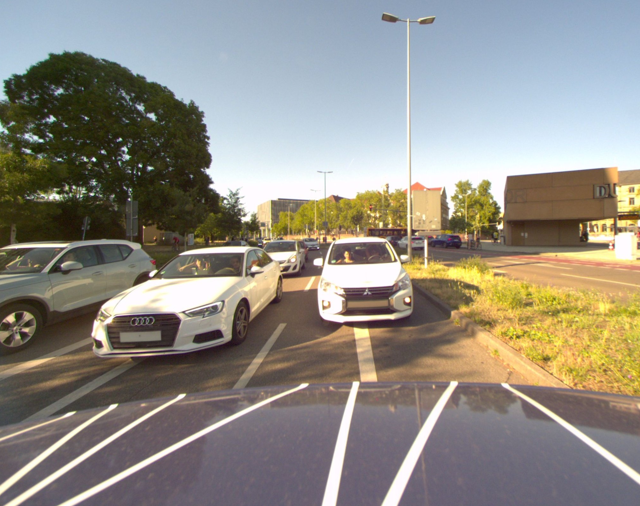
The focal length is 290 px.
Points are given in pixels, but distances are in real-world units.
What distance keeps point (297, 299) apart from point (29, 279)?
494cm

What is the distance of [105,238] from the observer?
3911cm

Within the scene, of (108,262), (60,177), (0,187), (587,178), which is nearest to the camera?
(108,262)

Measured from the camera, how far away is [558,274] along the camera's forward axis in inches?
410

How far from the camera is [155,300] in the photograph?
172 inches

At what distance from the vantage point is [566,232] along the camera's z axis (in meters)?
28.4

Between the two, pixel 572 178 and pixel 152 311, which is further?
pixel 572 178

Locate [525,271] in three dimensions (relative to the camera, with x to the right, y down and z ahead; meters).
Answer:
(9.06, 0.81, 11.67)

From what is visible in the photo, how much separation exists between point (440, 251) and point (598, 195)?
19.0 metres

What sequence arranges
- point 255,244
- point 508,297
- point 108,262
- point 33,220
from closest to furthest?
point 508,297
point 108,262
point 33,220
point 255,244

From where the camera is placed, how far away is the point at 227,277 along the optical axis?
590cm

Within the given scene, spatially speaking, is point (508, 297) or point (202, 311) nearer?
point (202, 311)

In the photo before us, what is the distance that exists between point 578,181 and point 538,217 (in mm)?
4666

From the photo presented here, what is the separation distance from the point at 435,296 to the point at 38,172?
12989 millimetres

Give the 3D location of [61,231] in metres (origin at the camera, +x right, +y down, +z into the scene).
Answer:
(-28.40, -2.54, 36.38)

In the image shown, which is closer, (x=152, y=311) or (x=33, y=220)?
(x=152, y=311)

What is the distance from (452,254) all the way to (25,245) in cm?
3949

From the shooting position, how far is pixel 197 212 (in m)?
22.4

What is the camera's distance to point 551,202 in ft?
85.1

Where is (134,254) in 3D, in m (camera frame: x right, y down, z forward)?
(-4.40, 0.02, 7.67)

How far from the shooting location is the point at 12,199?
10743mm

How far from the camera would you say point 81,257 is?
20.6 ft

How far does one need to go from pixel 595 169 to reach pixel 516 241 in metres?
10.1
